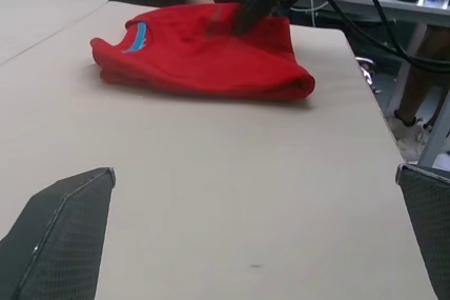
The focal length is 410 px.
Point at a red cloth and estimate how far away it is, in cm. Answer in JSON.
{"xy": [176, 48], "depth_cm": 46.8}
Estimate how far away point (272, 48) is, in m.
0.487
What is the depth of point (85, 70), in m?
0.419
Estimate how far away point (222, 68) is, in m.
0.423
